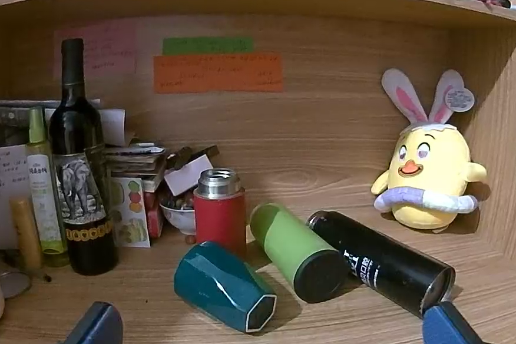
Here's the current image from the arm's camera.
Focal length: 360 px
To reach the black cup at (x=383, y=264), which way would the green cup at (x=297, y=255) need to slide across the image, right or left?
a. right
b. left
a. right

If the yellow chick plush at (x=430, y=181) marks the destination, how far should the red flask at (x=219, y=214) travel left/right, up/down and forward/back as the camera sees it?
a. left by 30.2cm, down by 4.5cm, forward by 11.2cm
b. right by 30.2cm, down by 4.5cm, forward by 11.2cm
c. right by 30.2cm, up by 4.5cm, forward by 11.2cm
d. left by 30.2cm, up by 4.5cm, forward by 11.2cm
c. right by 30.2cm, up by 4.5cm, forward by 11.2cm

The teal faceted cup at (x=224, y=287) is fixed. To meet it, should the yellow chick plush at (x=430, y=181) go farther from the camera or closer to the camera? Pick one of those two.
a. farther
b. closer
b. closer

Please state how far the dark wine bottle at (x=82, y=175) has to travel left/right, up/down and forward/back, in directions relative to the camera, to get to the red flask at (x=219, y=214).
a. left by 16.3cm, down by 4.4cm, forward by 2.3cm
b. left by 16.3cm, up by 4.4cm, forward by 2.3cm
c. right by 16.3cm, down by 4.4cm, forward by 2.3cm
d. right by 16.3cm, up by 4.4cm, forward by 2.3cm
c. right by 16.3cm, down by 4.4cm, forward by 2.3cm

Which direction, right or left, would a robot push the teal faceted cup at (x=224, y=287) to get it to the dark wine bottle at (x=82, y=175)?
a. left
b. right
a. left

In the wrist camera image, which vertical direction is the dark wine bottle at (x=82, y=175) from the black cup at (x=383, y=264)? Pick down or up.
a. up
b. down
a. up

